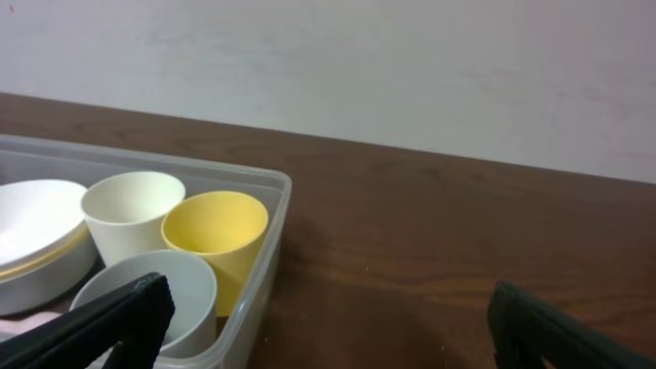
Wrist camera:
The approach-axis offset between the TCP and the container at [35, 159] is 213 mm.
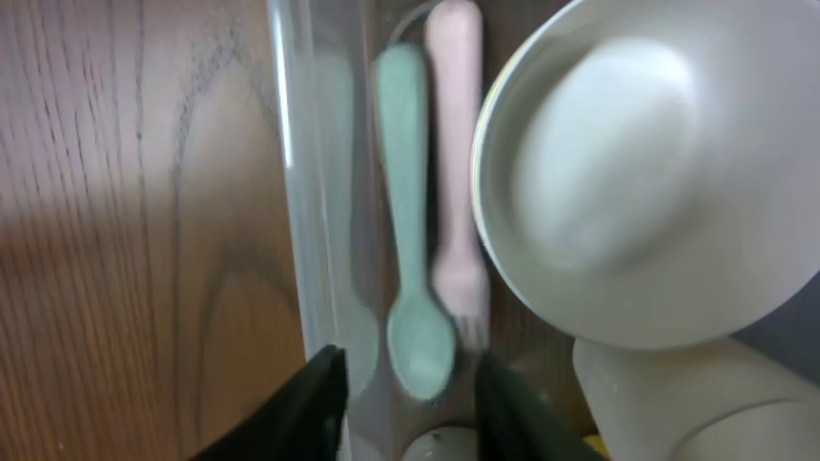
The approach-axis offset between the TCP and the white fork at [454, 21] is 113 mm.
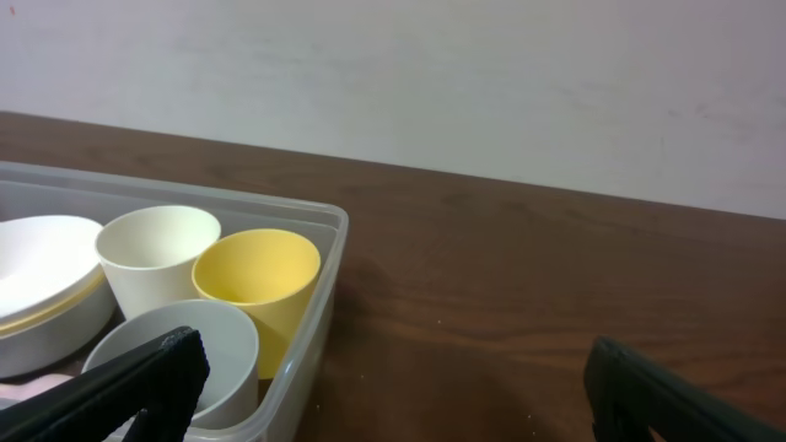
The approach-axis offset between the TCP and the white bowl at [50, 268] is 163 mm.
